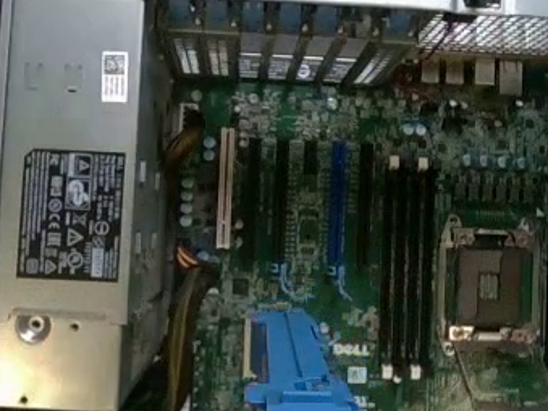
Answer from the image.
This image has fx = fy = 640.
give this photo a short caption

inside of an open dell computer

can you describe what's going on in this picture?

it's a view inside an open desktop computer. a big metal power supply with a black label runs down the left side, and a green circuit board with slots and a cpu socket fills most of the rest. there's also a bright blue plastic part near the bottom.

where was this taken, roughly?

it's looking into an opened computer case.

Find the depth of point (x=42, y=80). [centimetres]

around 31.5 centimetres

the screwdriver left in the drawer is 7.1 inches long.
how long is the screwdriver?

the screwdriver is 7.1 inches long.

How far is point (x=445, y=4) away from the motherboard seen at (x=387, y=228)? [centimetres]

around 18.7 centimetres

